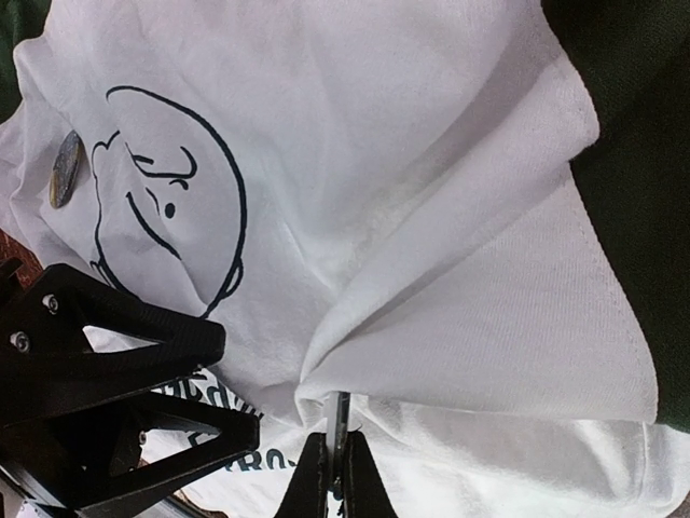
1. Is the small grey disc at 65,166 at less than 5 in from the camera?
no
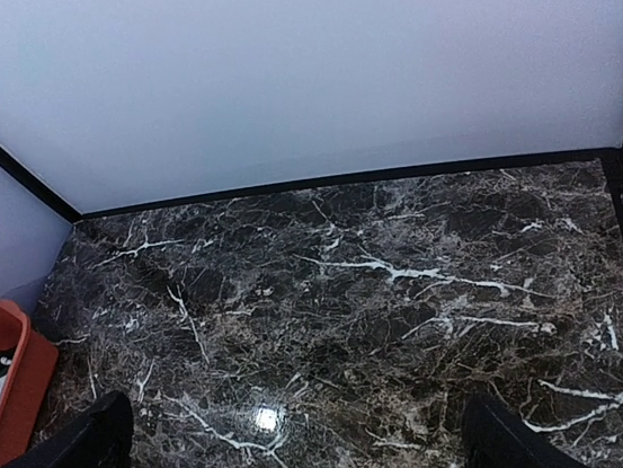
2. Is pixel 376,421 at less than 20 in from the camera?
yes
